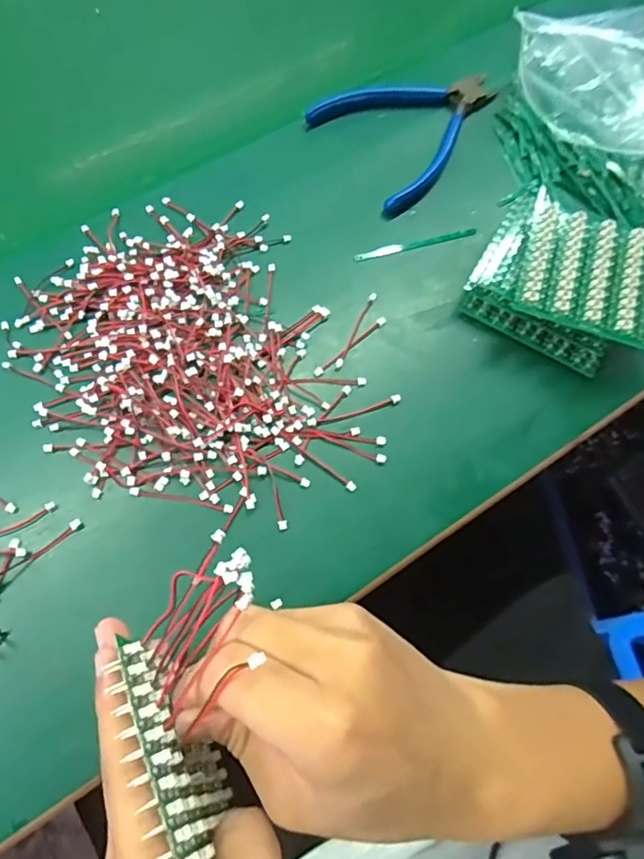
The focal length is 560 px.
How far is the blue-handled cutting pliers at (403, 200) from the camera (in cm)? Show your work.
Edge pixels: (305, 125), (495, 93)
True size across the line of sight: about 13.9 cm
Size in pixels = sqrt((495 - 305)^2 + (125 - 93)^2) = 193 px
Depth = focal length * true size / size in pixels = 560 * 13.9 / 193 = 40.3 cm
